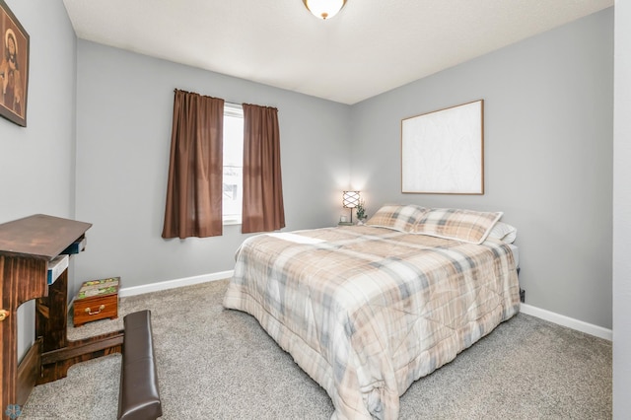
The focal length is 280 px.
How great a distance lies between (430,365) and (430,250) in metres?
0.78

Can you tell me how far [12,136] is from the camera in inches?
53.2

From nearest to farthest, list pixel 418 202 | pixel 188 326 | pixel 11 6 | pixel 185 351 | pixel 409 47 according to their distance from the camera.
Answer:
pixel 11 6 → pixel 185 351 → pixel 188 326 → pixel 409 47 → pixel 418 202

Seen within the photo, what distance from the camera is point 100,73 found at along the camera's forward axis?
277 centimetres

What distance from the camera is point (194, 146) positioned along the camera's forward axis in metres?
3.22

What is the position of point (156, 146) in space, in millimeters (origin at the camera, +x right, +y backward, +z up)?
(-1770, -3078, 707)

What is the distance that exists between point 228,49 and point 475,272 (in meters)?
3.08

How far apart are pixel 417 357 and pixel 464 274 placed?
72 cm

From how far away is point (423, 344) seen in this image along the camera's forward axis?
164cm

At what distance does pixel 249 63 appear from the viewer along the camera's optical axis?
10.3ft

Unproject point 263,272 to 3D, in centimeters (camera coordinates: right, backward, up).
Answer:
(-41, -220, -50)

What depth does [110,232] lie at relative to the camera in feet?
9.46

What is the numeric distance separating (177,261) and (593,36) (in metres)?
4.47

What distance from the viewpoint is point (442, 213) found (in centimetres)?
293

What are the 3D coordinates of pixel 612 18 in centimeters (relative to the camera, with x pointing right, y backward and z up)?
(230, -214, 148)

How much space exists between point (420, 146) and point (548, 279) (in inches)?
76.1

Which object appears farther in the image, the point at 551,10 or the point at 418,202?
the point at 418,202

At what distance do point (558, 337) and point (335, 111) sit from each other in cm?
384

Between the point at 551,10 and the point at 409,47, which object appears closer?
the point at 551,10

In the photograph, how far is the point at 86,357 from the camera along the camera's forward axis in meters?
1.73

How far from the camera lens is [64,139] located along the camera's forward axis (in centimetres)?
227

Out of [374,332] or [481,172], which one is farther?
[481,172]

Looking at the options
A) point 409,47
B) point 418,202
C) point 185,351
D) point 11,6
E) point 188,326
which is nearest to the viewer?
point 11,6
